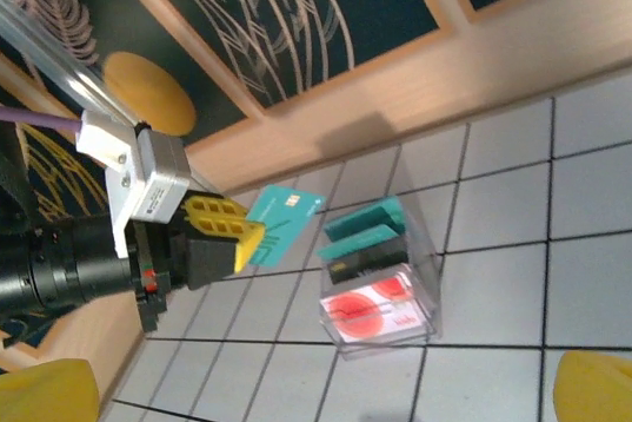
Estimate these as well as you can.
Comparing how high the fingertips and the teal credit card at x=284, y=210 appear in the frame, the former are lower.
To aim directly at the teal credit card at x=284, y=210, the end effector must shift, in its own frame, down.
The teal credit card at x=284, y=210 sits 26.3 cm from the gripper's fingertips.
